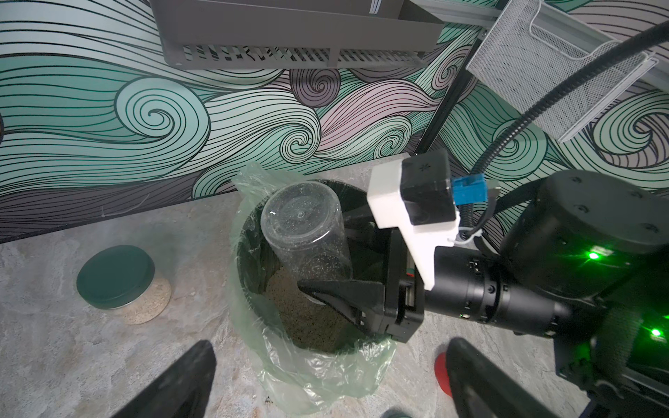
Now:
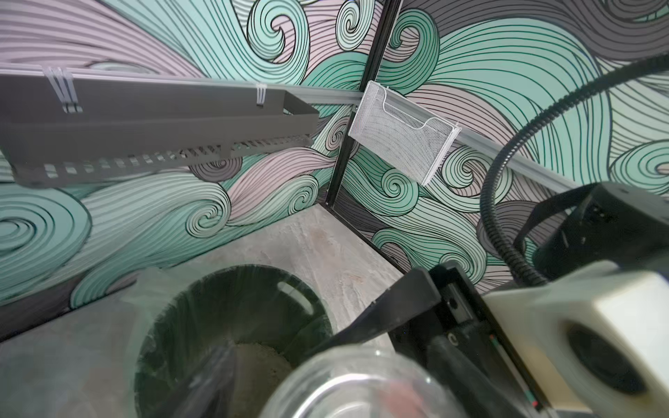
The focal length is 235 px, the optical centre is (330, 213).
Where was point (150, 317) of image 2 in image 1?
[252, 202]
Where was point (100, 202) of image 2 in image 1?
[218, 109]
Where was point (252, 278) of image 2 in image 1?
[339, 198]
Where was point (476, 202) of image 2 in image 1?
[641, 177]
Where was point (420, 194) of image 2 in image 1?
[547, 157]
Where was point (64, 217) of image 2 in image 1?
[193, 118]
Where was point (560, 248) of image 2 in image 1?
moved
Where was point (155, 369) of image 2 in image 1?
[251, 248]
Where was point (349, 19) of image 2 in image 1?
out of view
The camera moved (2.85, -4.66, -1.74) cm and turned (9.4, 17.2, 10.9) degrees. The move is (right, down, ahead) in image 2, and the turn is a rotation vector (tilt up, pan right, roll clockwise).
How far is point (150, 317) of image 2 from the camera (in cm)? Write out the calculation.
Same point in image 1: (252, 202)
Lens distortion: small, but non-square pixels can throw off triangulation
Estimated depth: about 24.4 cm
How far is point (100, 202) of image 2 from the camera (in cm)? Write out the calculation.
Same point in image 1: (218, 109)
Lens distortion: small, but non-square pixels can throw off triangulation
Estimated depth: about 41.5 cm
